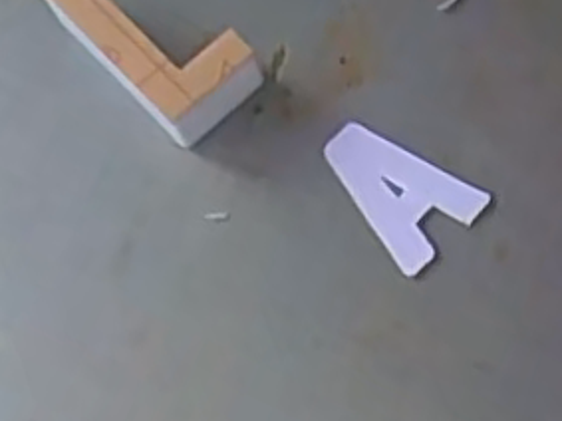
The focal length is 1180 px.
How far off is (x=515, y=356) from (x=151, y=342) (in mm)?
182

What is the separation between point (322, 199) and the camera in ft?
2.039

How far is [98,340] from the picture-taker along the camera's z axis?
619 mm

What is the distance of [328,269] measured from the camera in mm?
609

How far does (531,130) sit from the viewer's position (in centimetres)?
61.4

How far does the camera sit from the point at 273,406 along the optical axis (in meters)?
0.595

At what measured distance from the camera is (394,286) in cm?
60.0

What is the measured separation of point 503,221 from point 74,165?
0.230 metres

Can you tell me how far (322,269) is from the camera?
0.610 metres

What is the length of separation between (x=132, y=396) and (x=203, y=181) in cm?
11.4

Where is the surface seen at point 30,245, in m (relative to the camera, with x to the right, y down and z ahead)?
(-0.128, 0.017, 0.642)

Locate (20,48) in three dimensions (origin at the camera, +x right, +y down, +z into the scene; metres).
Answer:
(-0.142, -0.090, 0.676)

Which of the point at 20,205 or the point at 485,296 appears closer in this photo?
the point at 485,296

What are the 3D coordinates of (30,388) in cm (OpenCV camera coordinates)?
(-12.2, 8.7, 61.8)

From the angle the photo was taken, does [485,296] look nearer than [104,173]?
Yes

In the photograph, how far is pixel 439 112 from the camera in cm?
62.3

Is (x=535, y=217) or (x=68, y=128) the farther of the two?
(x=68, y=128)

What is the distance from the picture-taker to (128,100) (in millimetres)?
656

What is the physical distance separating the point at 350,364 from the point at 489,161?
0.127 metres

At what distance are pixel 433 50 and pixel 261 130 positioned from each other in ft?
0.337

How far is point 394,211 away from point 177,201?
114mm
